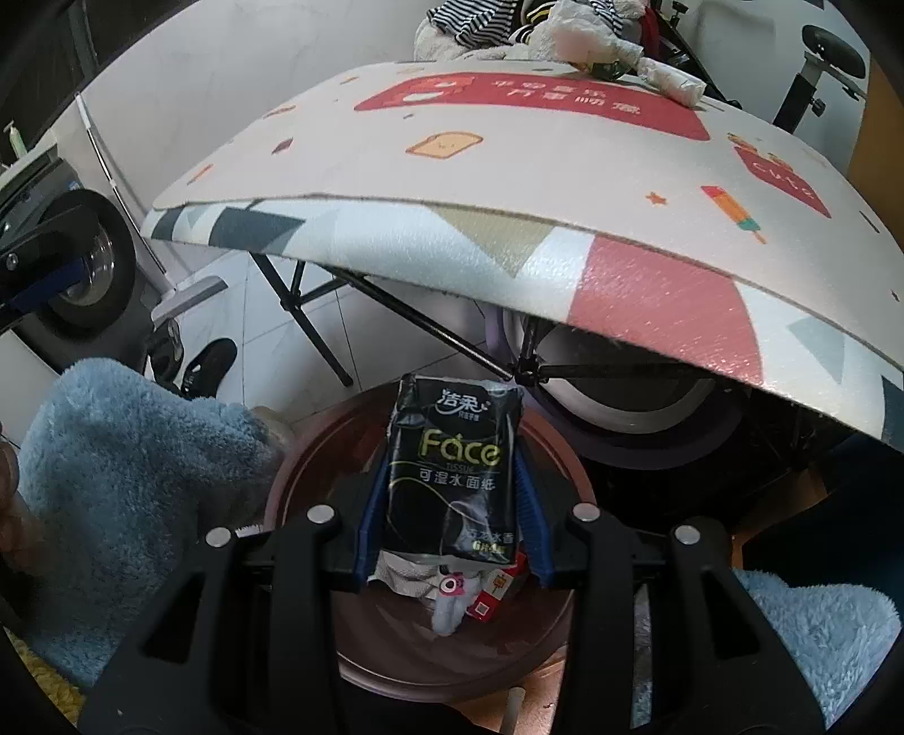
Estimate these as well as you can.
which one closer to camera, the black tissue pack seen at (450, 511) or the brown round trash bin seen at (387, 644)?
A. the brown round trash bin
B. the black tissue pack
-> B.
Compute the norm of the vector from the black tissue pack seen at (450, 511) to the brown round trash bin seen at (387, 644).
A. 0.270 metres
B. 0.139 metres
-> A.
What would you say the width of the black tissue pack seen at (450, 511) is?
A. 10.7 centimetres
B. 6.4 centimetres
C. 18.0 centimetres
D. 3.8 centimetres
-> D.
